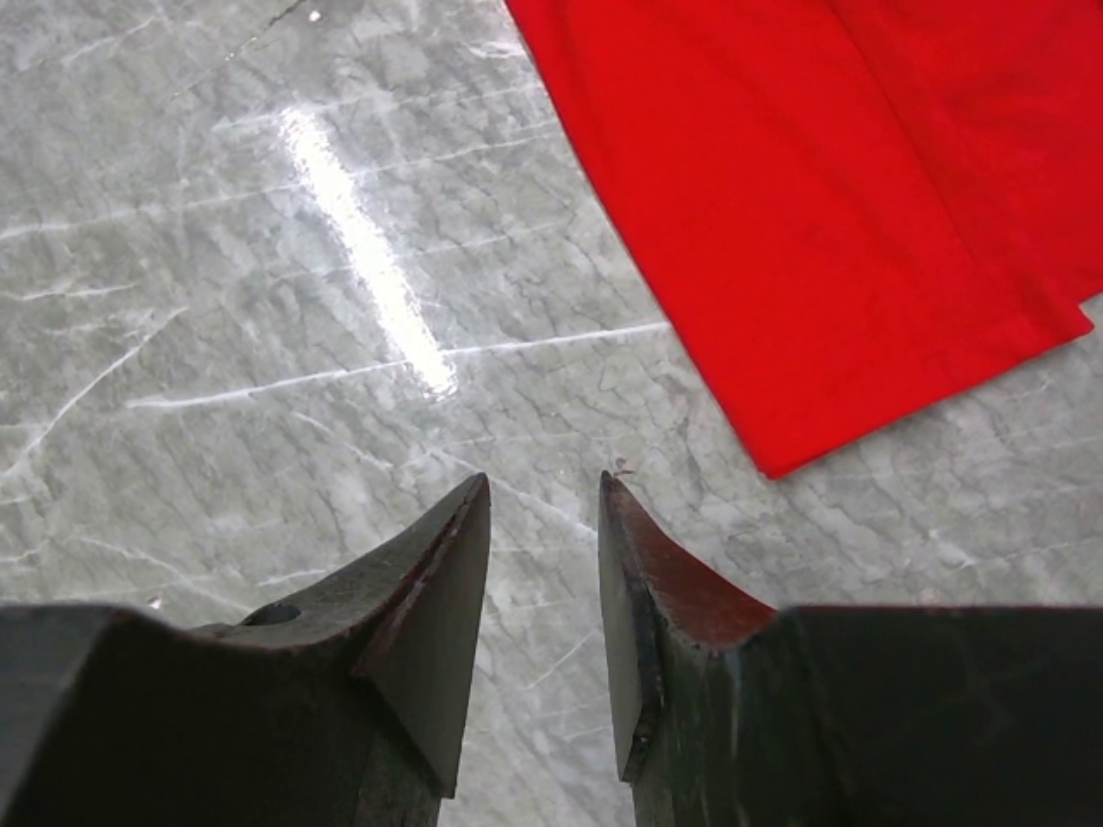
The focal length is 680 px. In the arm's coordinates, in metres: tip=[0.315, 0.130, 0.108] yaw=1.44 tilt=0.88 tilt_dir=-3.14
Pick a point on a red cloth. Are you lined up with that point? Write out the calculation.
Red cloth: pixel (848, 188)
Spot straight below the gripper: (599, 460)
Gap right in the picture ≈ 0.085 m
Gap up in the picture ≈ 0.092 m
Picture right, in the arm's axes = (cos(yaw), sin(yaw)) = (cos(1.44), sin(1.44)) = (0.130, 0.991)
Picture up, in the arm's axes = (-sin(yaw), cos(yaw)) = (-0.991, 0.130)
Move = gap right · picture right + gap up · picture up = 0.085 · (0.130, 0.991) + 0.092 · (-0.991, 0.130) = (-0.080, 0.096) m
Goal = tip + move = (0.315, 0.130) + (-0.080, 0.096) = (0.235, 0.226) m
Length of the move = √((-0.080)² + 0.096²) = 0.125 m
Lined up (within 0.02 m)? 0.125 ≥ 0.02, so no
